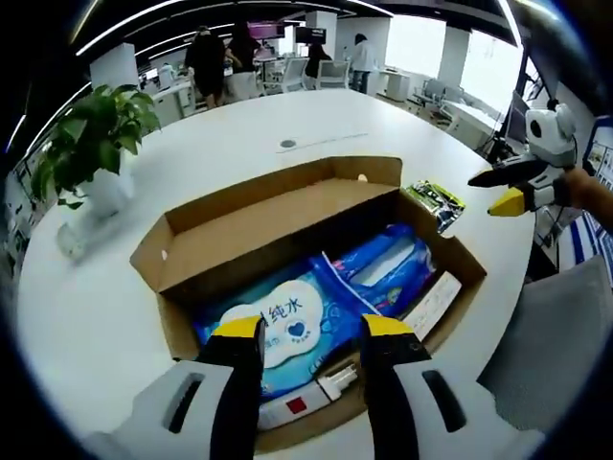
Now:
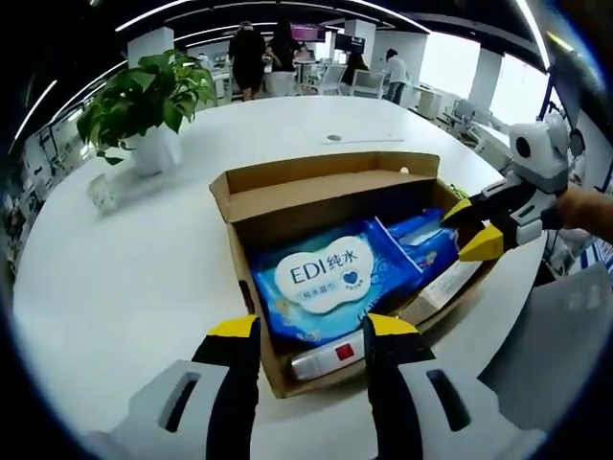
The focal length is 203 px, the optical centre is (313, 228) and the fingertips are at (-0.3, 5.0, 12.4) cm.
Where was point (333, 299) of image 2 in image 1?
[279, 353]
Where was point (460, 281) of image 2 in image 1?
[435, 316]
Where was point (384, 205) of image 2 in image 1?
[338, 230]
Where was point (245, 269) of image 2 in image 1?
[182, 337]
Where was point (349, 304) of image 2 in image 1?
[298, 357]
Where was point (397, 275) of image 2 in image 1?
[350, 322]
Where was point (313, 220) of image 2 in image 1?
[255, 265]
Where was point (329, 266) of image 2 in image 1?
[272, 319]
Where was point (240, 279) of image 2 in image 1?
[173, 356]
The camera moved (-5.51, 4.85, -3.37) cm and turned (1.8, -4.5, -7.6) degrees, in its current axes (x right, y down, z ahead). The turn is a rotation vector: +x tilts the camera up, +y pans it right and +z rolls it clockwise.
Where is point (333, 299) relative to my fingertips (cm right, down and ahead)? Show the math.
Same point in image 1: (279, 353)
Lens distortion: too large to triangulate
Depth ≈ 19.8 cm
Right of the camera ≈ 2.1 cm
Down from the camera ≈ 7.2 cm
Offset = (right, down, depth) - fingertips = (2.1, 7.2, 19.8) - (-0.3, 5.0, 12.4) = (2.4, 2.2, 7.4) cm
Between the fingers? no
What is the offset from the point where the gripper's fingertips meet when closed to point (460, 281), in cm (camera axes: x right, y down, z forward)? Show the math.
Same point in image 1: (435, 316)
Lens distortion: too large to triangulate
Depth ≈ 17.4 cm
Right of the camera ≈ 16.1 cm
Down from the camera ≈ 5.8 cm
Offset = (right, down, depth) - fingertips = (16.1, 5.8, 17.4) - (-0.3, 5.0, 12.4) = (16.4, 0.8, 5.0) cm
Between the fingers? no
